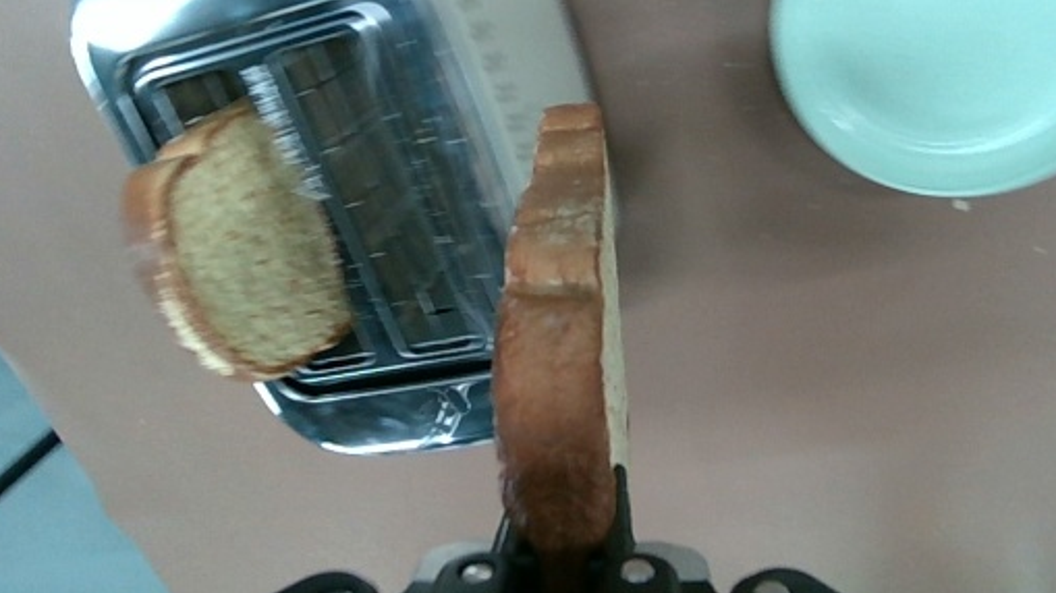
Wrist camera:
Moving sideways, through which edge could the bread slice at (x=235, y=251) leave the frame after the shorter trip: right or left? left
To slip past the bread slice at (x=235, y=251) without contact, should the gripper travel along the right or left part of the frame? right
